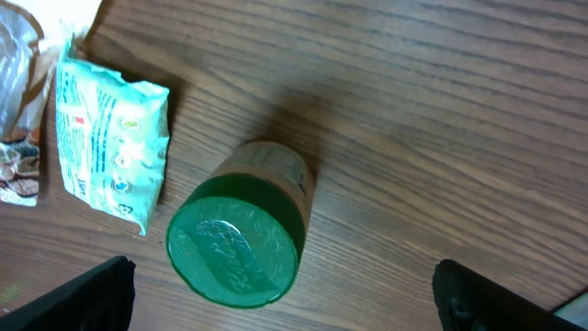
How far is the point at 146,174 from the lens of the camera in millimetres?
214

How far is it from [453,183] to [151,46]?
21.9 centimetres

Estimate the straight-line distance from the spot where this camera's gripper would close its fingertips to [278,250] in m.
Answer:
0.039

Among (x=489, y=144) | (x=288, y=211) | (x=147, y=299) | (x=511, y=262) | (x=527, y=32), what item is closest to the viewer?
(x=288, y=211)

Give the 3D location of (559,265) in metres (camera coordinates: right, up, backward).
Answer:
(0.188, -0.071, -0.207)

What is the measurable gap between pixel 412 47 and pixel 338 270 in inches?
6.66

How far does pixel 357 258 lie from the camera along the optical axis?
0.230 m

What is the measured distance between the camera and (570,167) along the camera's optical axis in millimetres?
182

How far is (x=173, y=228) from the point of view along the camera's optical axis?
13.8cm

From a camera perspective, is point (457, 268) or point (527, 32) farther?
point (527, 32)

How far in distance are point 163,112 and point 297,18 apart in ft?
0.324

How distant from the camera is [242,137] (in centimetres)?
20.8

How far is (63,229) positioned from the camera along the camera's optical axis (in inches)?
10.56

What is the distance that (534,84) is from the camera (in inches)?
6.64

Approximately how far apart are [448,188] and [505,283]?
0.092m

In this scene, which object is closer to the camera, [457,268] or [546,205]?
[457,268]

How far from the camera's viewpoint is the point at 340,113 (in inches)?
7.54

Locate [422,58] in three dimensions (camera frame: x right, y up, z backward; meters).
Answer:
(0.076, 0.061, -0.173)

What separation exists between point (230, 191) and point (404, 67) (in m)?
0.125

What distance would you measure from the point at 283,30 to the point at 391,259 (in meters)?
0.180

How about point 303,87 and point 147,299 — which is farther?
point 147,299

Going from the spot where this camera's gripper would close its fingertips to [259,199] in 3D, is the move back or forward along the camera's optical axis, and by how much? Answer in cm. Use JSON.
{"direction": "forward", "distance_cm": 3.8}

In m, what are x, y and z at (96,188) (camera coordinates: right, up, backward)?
(-0.135, -0.017, -0.204)

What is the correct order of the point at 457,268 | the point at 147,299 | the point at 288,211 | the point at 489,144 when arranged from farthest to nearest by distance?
the point at 147,299 → the point at 489,144 → the point at 288,211 → the point at 457,268

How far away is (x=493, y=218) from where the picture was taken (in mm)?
202

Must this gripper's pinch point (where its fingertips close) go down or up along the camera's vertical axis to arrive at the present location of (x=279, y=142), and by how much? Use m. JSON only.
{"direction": "up", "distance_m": 0.049}

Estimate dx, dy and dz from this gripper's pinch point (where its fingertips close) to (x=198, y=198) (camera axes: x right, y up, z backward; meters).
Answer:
(-0.041, 0.020, -0.037)
